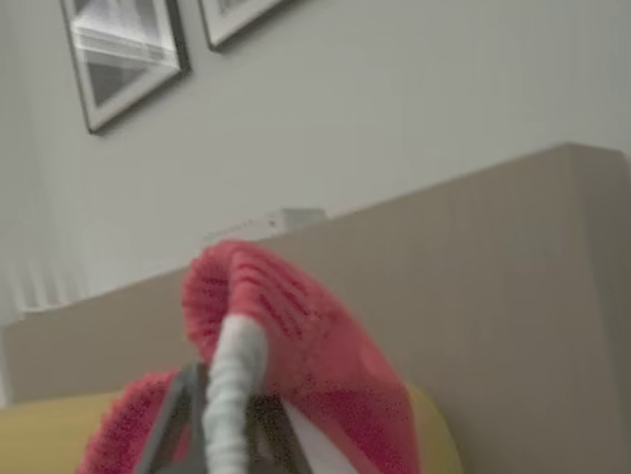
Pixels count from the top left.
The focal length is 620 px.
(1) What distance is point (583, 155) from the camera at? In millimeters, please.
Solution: 816 millimeters
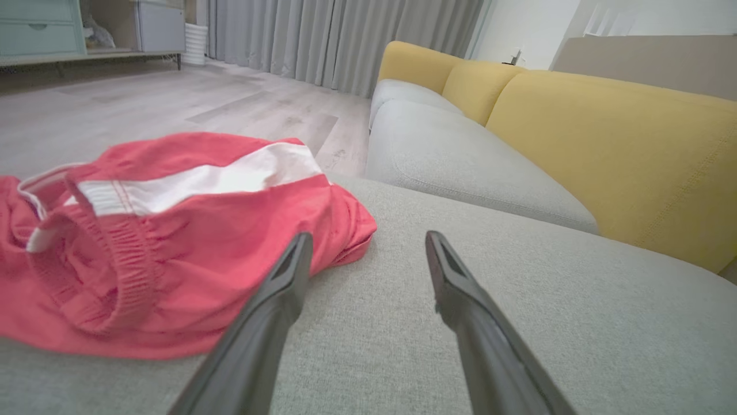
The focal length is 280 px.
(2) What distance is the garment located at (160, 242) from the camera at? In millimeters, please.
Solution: 151 millimeters
